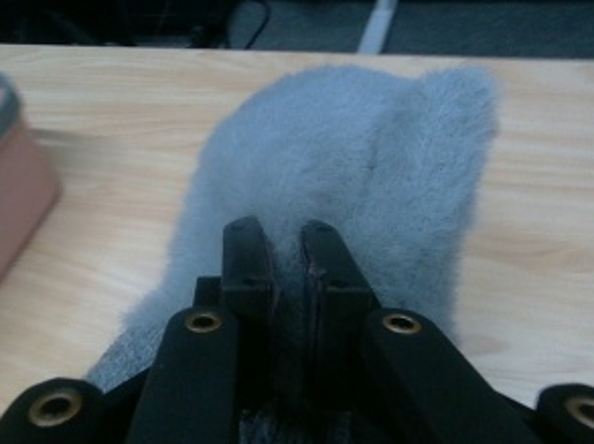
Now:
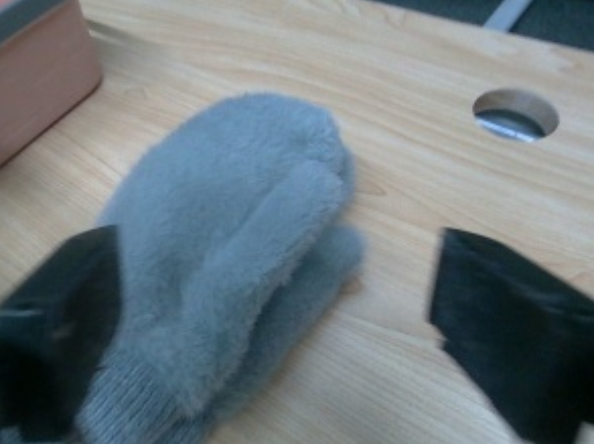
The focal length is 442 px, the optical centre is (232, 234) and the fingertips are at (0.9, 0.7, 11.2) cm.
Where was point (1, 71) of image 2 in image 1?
out of view
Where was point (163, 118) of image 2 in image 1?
[140, 209]
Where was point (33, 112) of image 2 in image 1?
[4, 239]
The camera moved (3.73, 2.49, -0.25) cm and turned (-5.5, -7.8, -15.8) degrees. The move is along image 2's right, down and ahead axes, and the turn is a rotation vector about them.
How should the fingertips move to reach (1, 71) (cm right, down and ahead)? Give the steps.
Same point in image 1: out of view, so can't triangulate
Estimated depth: about 27.2 cm
Right of the camera: about -14.4 cm
Down from the camera: about -10.1 cm
From the fingertips = (right, down, depth) - fingertips = (-14.4, -10.1, 27.2) - (0.9, 0.7, 11.2) = (-15.3, -10.8, 16.0) cm
If I closed now, would that point be between the fingertips? no
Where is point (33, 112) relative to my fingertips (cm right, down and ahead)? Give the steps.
Same point in image 1: (4, 239)
Lens distortion: small
With the camera's turn undone = (4, 239) rotated by (5.5, 7.8, 15.8) degrees = (86, 146)
Disparity in x = 86 - 33 = 53 px
Pixels from centre = 86 - 232 = -146 px
Depth = (focal length * move right - pixels from centre * move ahead) / disparity = (442 * 3.73 - (-146) * (-0.25)) / 53 = (1648.66 - 36.5) / 53 = 1612.16 / 53 = 30.4 cm
Right of the camera: about -13.8 cm
Down from the camera: about -8.5 cm
From the fingertips = (right, down, depth) - fingertips = (-13.8, -8.5, 30.4) - (0.9, 0.7, 11.2) = (-14.7, -9.2, 19.2) cm
If I closed now, would that point be between the fingertips? no
